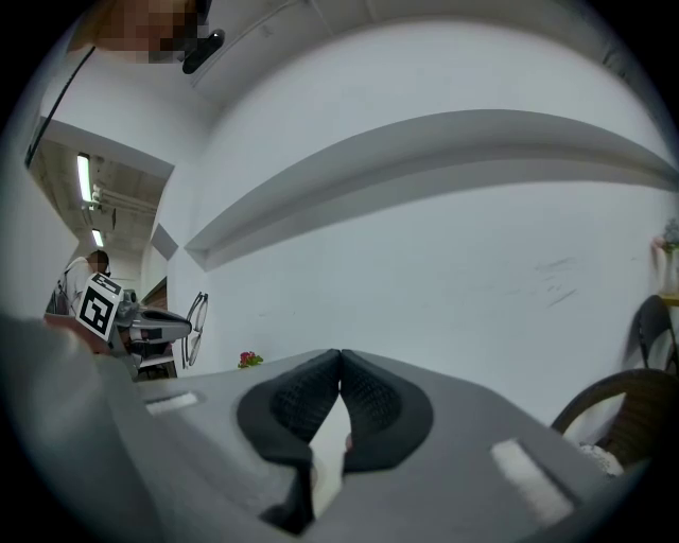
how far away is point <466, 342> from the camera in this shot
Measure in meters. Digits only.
0.351
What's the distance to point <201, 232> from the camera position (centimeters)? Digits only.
68.6
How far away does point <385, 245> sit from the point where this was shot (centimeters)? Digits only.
46.8
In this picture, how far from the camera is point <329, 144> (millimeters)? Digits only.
384
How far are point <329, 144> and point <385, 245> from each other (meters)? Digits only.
0.337
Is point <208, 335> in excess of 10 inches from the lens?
yes
